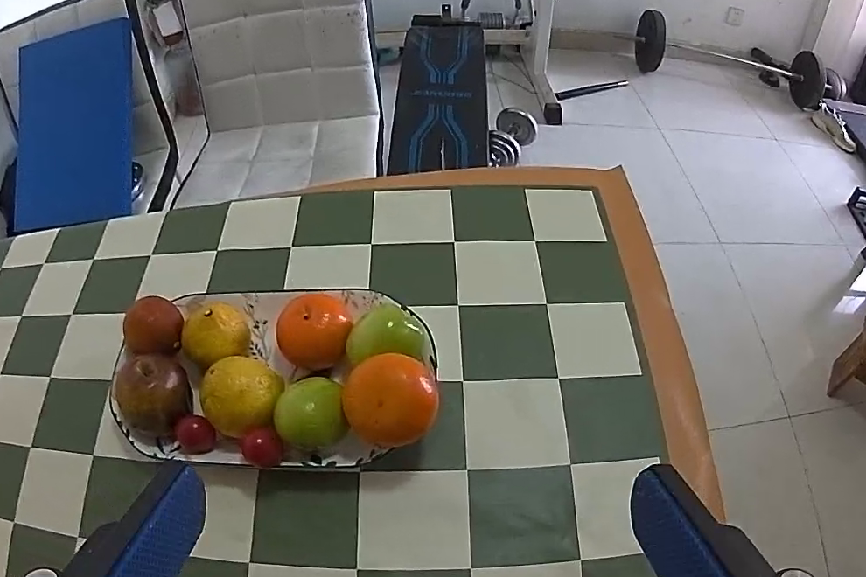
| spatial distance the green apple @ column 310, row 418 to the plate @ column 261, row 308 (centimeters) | 13.8 |
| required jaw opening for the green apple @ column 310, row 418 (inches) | 1.9 |
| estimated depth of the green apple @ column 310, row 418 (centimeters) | 36.2 |
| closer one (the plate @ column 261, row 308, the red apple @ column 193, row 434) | red apple |
